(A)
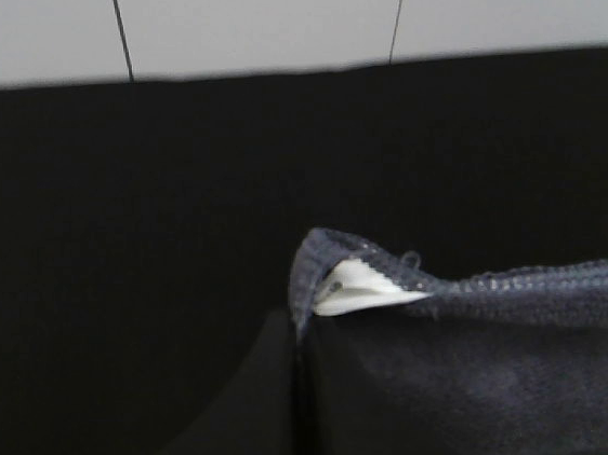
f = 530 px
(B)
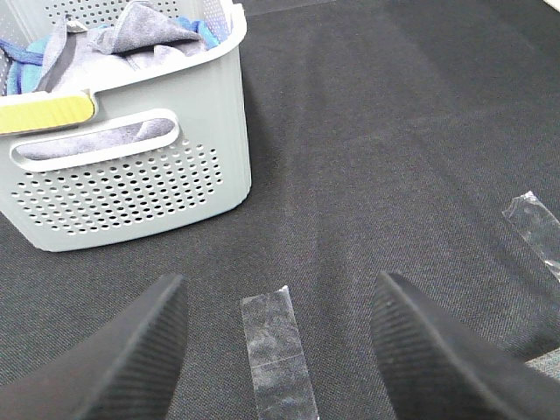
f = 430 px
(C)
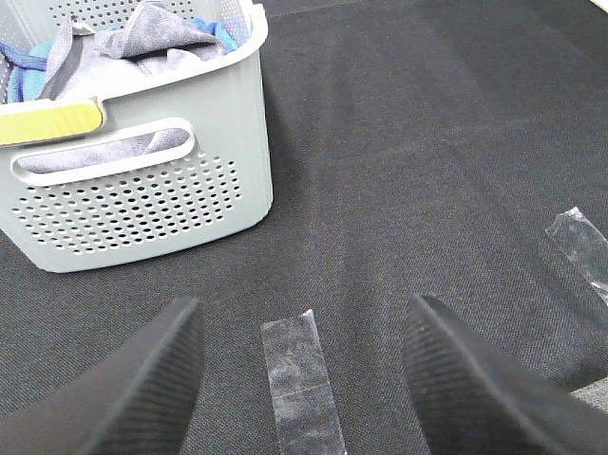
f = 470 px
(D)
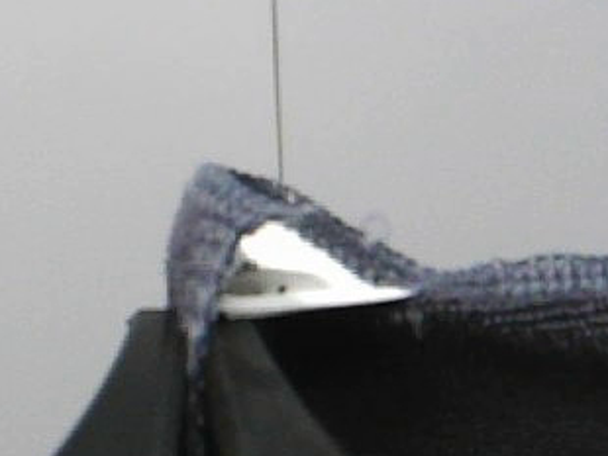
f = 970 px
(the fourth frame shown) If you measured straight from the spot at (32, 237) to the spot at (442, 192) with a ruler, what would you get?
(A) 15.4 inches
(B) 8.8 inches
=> (A) 15.4 inches
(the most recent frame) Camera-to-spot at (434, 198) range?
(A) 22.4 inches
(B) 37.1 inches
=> (B) 37.1 inches
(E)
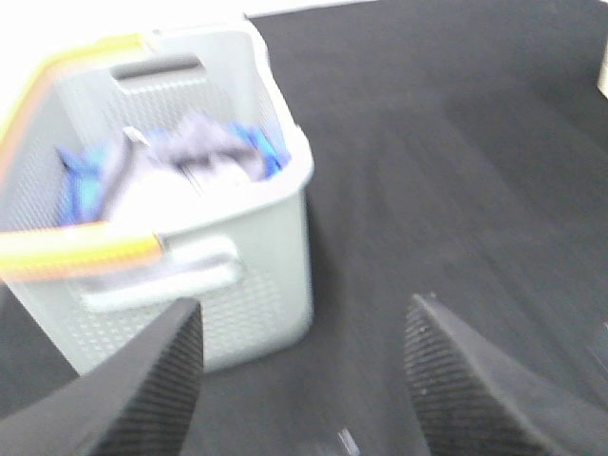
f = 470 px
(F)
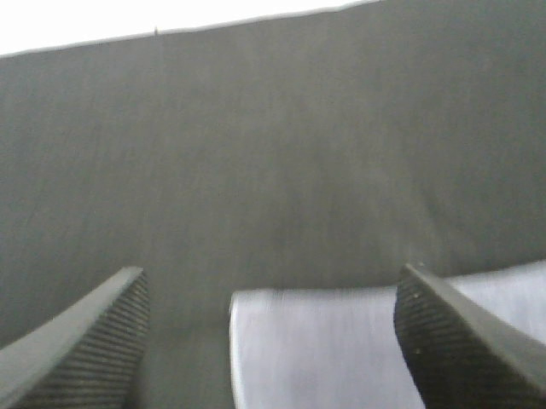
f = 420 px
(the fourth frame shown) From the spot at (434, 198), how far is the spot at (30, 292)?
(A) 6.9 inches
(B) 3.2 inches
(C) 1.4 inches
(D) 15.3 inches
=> (D) 15.3 inches
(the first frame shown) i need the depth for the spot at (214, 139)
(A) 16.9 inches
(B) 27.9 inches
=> (B) 27.9 inches
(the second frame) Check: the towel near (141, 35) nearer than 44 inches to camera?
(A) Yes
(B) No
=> (A) Yes
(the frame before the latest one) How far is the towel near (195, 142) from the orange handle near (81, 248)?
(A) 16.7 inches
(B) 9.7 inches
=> (B) 9.7 inches
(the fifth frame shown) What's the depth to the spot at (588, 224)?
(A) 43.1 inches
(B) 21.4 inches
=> (B) 21.4 inches
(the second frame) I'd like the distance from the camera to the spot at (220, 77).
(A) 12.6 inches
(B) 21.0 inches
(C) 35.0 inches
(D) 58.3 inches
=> (A) 12.6 inches
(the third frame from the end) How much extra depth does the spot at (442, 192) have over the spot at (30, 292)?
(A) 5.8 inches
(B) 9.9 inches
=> (A) 5.8 inches
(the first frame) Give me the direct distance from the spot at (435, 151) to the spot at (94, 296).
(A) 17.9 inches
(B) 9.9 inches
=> (A) 17.9 inches
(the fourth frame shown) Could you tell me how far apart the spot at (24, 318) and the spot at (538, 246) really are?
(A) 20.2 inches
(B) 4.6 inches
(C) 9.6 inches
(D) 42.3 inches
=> (A) 20.2 inches
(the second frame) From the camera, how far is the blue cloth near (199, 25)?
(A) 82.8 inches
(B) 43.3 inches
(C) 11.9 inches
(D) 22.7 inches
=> (D) 22.7 inches
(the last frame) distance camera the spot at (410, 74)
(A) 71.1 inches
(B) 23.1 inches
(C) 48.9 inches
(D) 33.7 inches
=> (B) 23.1 inches
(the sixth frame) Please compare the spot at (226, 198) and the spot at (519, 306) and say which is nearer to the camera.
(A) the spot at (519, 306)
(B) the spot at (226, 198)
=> (A) the spot at (519, 306)
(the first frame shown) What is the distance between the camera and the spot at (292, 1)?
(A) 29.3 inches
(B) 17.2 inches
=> (A) 29.3 inches
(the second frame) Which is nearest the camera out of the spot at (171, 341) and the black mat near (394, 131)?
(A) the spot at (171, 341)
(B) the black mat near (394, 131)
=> (A) the spot at (171, 341)
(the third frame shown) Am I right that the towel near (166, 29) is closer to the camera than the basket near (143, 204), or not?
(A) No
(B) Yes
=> (A) No
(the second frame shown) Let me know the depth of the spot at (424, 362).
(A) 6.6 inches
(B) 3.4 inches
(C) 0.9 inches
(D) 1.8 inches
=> (B) 3.4 inches
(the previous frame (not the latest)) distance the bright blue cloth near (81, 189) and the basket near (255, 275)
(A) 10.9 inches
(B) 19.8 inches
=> (A) 10.9 inches
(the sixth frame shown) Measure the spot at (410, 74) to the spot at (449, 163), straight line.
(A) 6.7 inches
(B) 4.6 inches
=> (A) 6.7 inches
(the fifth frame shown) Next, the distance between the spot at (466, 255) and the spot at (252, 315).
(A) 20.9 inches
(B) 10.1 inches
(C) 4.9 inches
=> (B) 10.1 inches
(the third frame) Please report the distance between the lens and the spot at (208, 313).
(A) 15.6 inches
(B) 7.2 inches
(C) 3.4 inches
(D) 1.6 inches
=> (A) 15.6 inches
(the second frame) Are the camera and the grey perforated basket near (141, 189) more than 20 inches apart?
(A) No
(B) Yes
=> (A) No
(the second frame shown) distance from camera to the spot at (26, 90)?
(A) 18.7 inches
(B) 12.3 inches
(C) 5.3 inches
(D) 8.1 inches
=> (A) 18.7 inches
